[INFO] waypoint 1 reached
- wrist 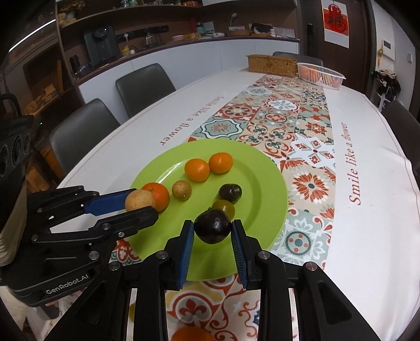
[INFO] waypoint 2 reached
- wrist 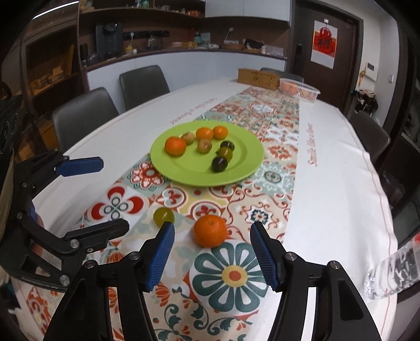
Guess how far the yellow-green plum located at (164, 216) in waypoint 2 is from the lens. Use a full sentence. The yellow-green plum located at (164, 216) in waypoint 2 sits 8 inches from the camera.
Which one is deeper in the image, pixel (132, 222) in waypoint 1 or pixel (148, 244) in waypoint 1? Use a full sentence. When pixel (148, 244) in waypoint 1 and pixel (132, 222) in waypoint 1 are compared by camera distance, the farther is pixel (148, 244) in waypoint 1.
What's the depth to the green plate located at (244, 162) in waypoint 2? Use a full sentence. The range from the camera to the green plate located at (244, 162) in waypoint 2 is 11 inches.
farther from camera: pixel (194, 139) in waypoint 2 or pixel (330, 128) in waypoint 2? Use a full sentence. Between pixel (194, 139) in waypoint 2 and pixel (330, 128) in waypoint 2, the one lying at greater depth is pixel (330, 128) in waypoint 2.
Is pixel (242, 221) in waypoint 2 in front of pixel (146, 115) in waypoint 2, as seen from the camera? yep
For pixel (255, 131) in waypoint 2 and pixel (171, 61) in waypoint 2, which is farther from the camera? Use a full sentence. Of pixel (255, 131) in waypoint 2 and pixel (171, 61) in waypoint 2, the one farther from the camera is pixel (171, 61) in waypoint 2.
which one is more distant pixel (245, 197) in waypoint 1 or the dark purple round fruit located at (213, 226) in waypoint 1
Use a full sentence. Between pixel (245, 197) in waypoint 1 and the dark purple round fruit located at (213, 226) in waypoint 1, the greater distance from the camera belongs to pixel (245, 197) in waypoint 1.
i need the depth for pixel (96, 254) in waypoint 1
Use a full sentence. The estimated depth of pixel (96, 254) in waypoint 1 from the camera is 3 inches.
